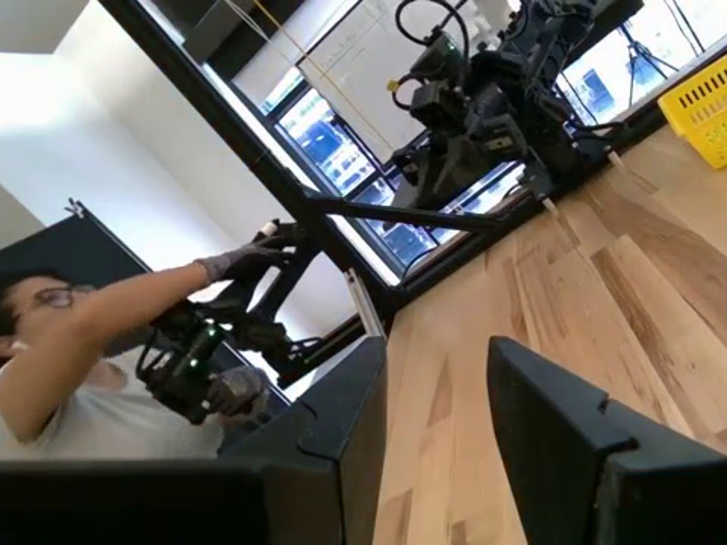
> What's the depth of point (709, 130) in this frame in inches?
Approx. 17.3 inches
> How far back from the lens is point (552, 312) in inches?
Approx. 19.1 inches
> depth of point (96, 265)
Measure in inches.
Approx. 71.7 inches
> In terms of depth, which comes first from the camera: point (436, 93) or point (23, 46)?
Point (436, 93)
> Point (73, 262) — depth in inches?
Approx. 69.0 inches
> i need the depth for point (682, 94)
Measure in inches.
Approx. 21.7 inches
> How far are point (552, 312) and point (23, 46) from each other in inches?
Approx. 115.2 inches
